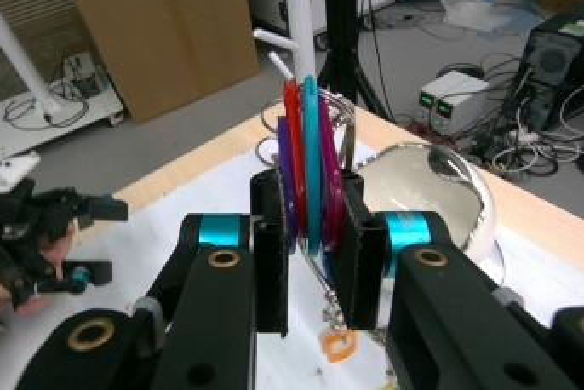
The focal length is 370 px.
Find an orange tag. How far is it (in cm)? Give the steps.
Position in the image: (339, 351)
Edges: (322, 344), (356, 344)
Apparent size = 356 - 322 = 34 px
True size ≈ 2.9 cm
Distance = focal length * true size / apparent size = 370 * 2.9 / 34 = 31.6 cm
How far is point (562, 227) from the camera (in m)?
0.389
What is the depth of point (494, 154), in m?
1.325
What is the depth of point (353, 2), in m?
1.222
